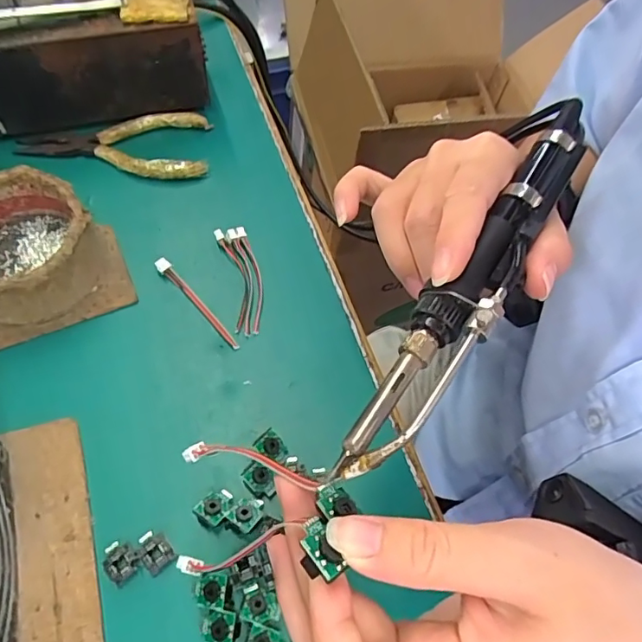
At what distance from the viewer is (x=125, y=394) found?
28.5 cm

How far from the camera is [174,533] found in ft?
0.828

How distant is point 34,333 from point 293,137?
67.0cm

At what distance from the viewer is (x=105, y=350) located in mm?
297

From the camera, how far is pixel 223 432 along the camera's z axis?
280 millimetres

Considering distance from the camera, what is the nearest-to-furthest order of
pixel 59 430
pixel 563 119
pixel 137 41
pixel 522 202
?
pixel 522 202 < pixel 563 119 < pixel 59 430 < pixel 137 41

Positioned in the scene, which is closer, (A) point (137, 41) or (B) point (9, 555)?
(B) point (9, 555)

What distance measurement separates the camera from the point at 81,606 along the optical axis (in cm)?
23.5

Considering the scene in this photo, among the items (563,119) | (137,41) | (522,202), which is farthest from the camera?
(137,41)

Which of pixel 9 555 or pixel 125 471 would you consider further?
pixel 125 471

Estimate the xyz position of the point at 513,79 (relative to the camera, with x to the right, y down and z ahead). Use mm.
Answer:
(342, -429, 920)

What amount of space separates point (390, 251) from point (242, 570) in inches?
6.40

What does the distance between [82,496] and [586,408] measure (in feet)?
0.842

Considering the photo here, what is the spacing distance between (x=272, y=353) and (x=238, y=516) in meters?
0.094

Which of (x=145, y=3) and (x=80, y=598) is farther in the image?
(x=145, y=3)

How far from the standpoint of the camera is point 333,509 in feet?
0.543

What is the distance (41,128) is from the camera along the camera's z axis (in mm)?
367

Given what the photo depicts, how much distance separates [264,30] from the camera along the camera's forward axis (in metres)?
1.047

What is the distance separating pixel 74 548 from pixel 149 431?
6.4 cm

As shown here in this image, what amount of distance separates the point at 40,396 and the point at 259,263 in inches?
5.77

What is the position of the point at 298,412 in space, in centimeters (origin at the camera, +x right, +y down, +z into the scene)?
(-1.2, 5.1, 28.9)

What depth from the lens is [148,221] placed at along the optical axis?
34.4cm

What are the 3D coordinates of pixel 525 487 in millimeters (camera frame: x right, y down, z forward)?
(121, 98, 305)
